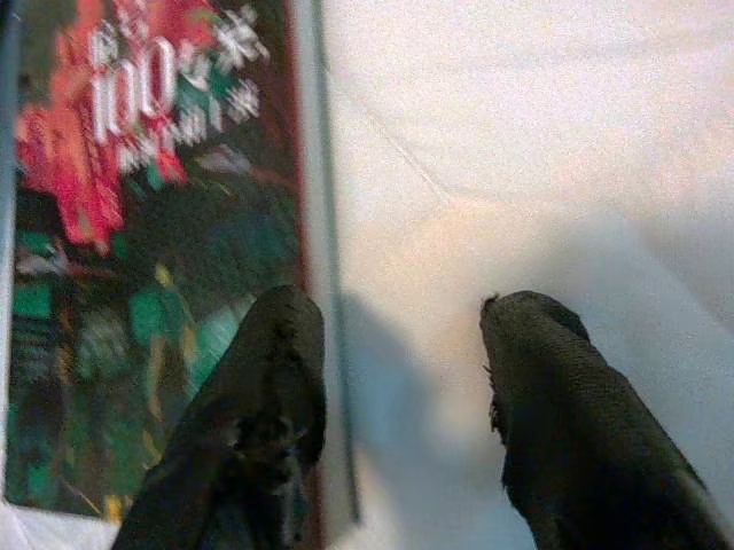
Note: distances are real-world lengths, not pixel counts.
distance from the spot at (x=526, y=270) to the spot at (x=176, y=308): 4.1 inches
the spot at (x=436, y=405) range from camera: 4.3 inches
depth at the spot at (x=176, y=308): 5.7 inches
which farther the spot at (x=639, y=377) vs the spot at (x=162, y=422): The spot at (x=162, y=422)
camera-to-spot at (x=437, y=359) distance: 4.3 inches
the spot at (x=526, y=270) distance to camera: 4.0 inches
